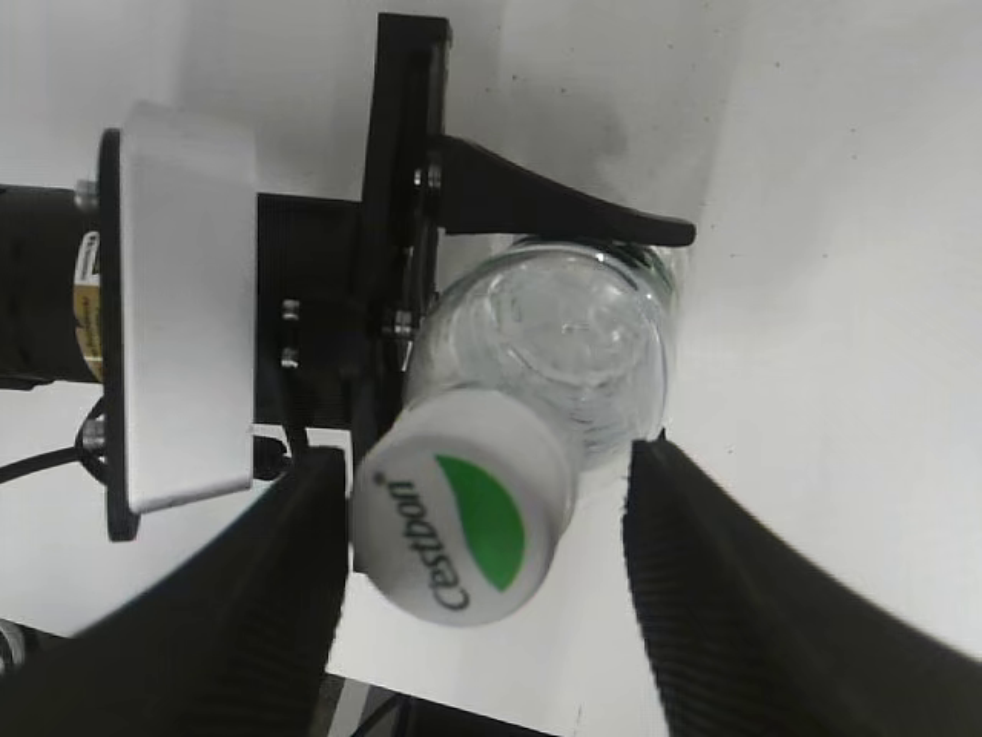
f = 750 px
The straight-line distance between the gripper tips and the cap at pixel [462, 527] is 2 cm.
